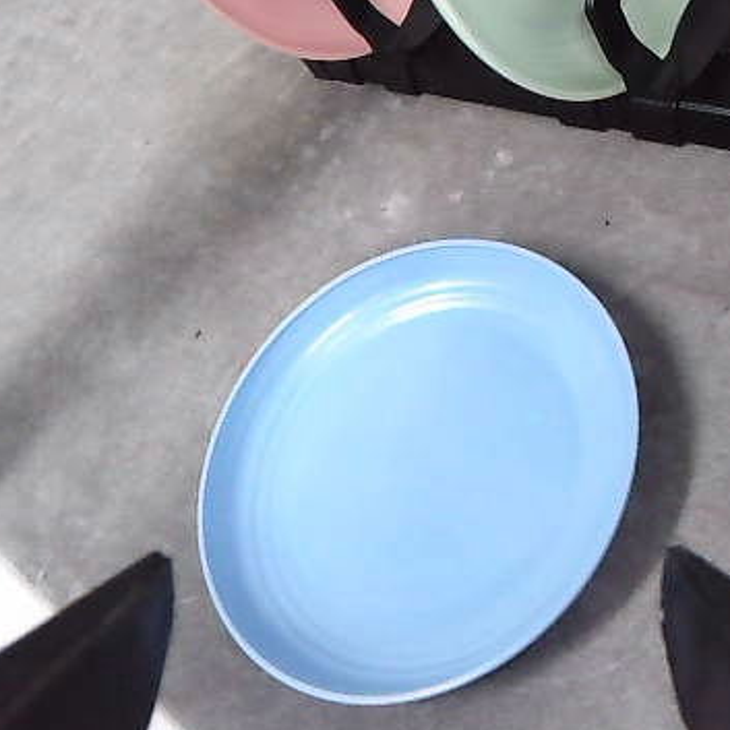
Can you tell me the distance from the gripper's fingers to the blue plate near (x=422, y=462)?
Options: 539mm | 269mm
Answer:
269mm
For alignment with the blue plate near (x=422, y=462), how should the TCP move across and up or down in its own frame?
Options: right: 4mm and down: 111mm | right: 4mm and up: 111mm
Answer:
right: 4mm and down: 111mm
